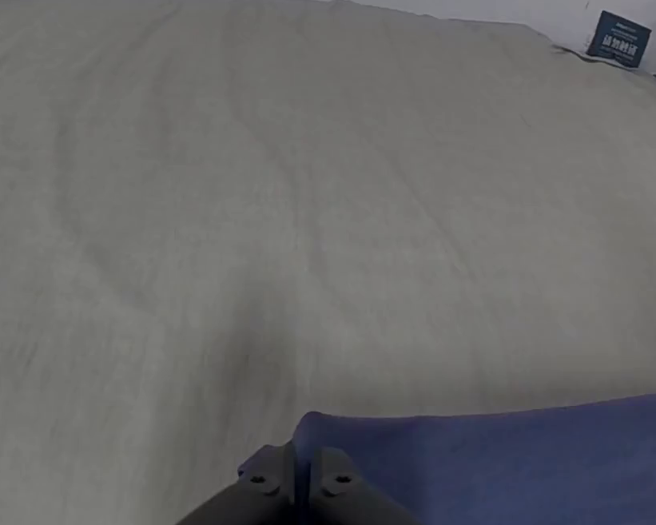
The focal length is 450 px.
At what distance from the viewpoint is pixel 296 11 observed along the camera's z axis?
2.413ft

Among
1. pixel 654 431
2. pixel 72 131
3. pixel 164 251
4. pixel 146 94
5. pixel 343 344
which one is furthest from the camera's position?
pixel 146 94

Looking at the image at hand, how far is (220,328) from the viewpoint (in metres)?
0.28

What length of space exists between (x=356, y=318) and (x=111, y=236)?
0.614 feet

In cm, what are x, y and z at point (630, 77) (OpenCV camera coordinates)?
(71.1, -42.3, 85.0)

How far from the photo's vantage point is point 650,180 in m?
0.50

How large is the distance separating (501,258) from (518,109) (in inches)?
12.39

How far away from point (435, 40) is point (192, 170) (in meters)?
0.56

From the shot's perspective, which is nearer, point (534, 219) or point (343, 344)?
point (343, 344)

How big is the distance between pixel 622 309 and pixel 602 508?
233mm

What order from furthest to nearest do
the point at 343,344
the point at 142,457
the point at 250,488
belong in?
the point at 343,344 > the point at 142,457 > the point at 250,488

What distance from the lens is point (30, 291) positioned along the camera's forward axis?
266 mm

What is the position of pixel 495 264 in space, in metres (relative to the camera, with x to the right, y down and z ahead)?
(0.136, 0.002, 0.352)

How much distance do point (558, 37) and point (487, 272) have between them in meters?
0.94

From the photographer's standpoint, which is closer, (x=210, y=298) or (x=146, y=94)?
(x=210, y=298)

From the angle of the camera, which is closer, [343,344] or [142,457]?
[142,457]

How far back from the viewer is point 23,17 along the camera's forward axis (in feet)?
2.04

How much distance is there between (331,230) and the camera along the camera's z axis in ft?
1.14

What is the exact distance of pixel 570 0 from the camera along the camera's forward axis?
0.88 metres

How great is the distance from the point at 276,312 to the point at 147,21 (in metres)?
0.60

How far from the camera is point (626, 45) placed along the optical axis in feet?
3.09

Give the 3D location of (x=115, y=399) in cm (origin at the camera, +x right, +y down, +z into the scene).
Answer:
(-12.0, 7.9, 23.3)

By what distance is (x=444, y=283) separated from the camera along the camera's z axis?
12.96 inches
